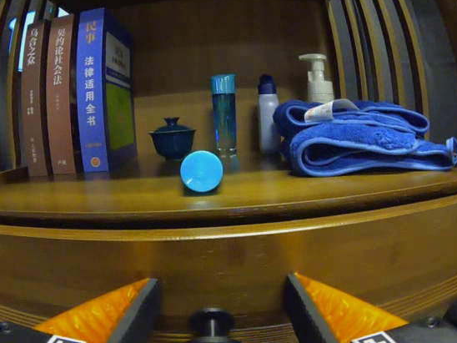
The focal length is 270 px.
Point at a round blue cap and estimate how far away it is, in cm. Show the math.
Location: (200, 168)
Endpoints: (180, 171), (223, 171)
Span in the image = 223 - 180 = 43 px
Real span: about 3.1 cm
Depth = focal length * real span / span in the image = 270 * 3.1 / 43 = 19.5 cm
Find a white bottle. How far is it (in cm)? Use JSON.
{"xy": [318, 86], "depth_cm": 40.0}
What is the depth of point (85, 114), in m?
0.324
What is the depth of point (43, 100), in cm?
30.7
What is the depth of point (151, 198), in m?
0.190
